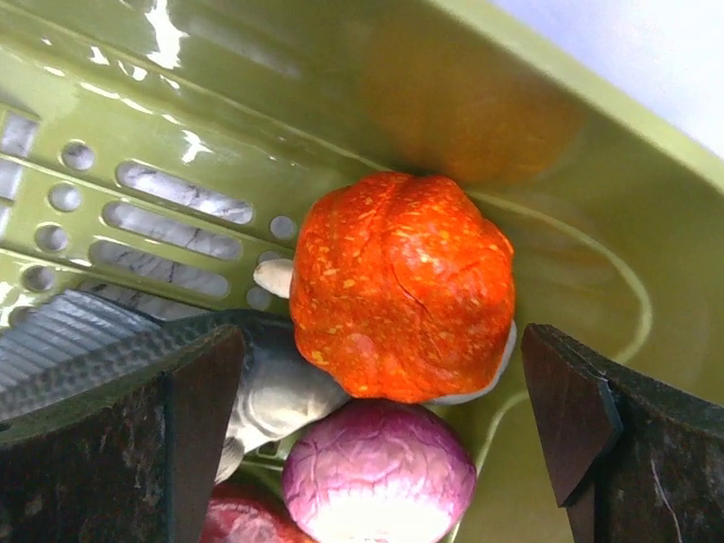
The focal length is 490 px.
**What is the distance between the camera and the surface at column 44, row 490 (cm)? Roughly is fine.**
7

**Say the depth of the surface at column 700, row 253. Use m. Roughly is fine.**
0.11

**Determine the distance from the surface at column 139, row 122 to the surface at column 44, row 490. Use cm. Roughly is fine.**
15

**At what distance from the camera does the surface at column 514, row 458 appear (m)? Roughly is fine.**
0.20

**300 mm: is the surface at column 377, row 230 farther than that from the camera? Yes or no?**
No

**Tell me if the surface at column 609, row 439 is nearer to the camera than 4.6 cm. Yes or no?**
No

